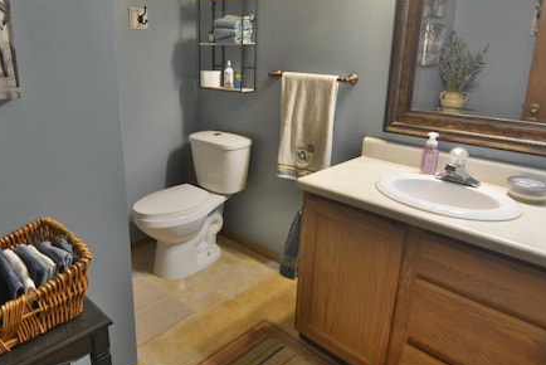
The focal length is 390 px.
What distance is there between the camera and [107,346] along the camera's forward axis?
95 cm

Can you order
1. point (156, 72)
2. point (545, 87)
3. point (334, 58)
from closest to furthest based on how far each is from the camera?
point (545, 87) → point (334, 58) → point (156, 72)

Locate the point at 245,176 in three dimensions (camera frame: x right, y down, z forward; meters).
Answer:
(-0.18, -0.04, 2.51)

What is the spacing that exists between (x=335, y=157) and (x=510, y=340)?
1.10m

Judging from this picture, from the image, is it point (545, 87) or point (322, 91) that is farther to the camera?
point (322, 91)

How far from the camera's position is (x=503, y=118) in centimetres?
158

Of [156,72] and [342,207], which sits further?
[156,72]

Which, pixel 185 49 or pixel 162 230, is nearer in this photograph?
pixel 162 230

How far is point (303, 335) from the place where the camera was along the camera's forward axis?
1876mm

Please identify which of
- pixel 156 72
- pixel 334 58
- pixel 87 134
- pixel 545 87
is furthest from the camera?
pixel 156 72

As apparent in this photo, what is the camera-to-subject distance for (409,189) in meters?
1.68

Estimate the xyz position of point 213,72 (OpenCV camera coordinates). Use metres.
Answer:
(-0.37, -0.68, 2.35)

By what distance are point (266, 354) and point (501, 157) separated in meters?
1.27

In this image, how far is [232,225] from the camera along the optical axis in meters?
2.79

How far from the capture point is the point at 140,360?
1.74m

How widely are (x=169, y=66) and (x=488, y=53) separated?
1.77m

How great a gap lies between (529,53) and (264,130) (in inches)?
52.2

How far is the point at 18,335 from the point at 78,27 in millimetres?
859

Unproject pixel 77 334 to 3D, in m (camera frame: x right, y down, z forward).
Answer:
(-0.45, 0.35, 0.88)

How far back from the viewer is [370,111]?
1925mm

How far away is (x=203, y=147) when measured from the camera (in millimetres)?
2434

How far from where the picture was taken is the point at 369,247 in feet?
4.89

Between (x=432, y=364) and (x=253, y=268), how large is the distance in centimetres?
124
